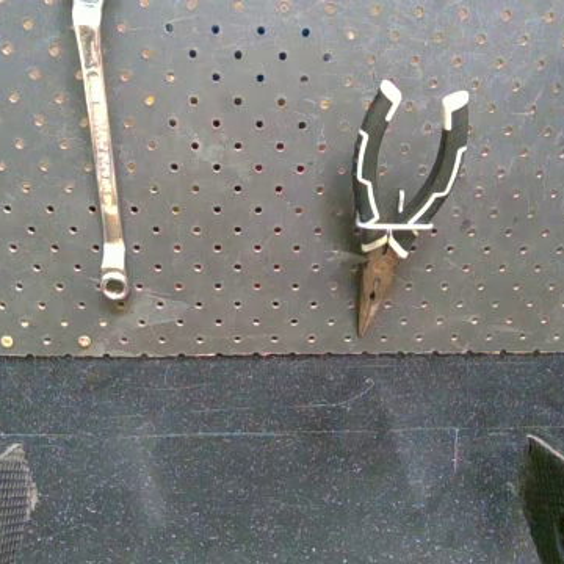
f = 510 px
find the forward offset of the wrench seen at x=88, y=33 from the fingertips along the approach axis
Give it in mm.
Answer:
approx. 218 mm
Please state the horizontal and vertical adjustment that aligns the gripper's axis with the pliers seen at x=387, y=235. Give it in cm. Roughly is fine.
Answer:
6 cm to the right and 4 cm down
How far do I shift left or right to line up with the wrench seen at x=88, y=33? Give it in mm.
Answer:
106 mm to the left
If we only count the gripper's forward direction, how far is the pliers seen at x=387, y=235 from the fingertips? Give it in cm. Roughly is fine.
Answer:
approx. 22 cm
